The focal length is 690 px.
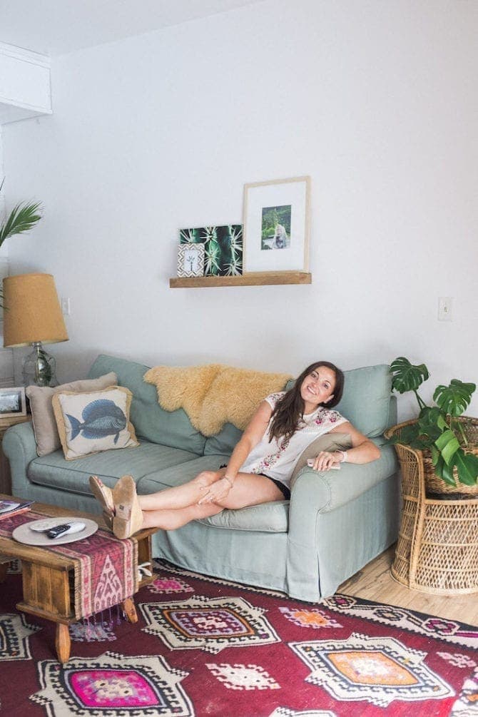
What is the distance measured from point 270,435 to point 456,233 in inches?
50.2

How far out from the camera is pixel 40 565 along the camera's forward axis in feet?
7.75

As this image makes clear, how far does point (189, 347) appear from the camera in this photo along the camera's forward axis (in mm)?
4199

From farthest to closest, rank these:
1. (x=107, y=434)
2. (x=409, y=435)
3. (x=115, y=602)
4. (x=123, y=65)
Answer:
(x=123, y=65) → (x=107, y=434) → (x=409, y=435) → (x=115, y=602)

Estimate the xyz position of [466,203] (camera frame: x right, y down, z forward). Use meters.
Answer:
(1.05, -0.71, 3.18)

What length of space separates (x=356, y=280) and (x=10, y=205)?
2789 millimetres

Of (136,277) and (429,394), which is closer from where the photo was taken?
(429,394)

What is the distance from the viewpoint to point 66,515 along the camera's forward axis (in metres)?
2.80

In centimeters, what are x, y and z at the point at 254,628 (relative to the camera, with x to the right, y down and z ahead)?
(6, 101, 258)

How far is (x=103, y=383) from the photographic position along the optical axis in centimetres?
393

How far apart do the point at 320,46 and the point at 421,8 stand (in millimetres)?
534

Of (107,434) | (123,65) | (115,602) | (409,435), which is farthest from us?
(123,65)

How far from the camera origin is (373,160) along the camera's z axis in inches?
134

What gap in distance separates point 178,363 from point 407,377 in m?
1.62

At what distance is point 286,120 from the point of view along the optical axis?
369 centimetres

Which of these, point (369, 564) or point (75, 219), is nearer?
point (369, 564)

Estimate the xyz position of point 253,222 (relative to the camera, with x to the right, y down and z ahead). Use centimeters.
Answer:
(8, -75, 381)

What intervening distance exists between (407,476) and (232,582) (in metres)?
0.90

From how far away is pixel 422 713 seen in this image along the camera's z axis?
2059mm

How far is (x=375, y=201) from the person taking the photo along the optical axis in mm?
3428

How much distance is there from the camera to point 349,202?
3510 mm

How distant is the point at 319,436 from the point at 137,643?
3.77 feet
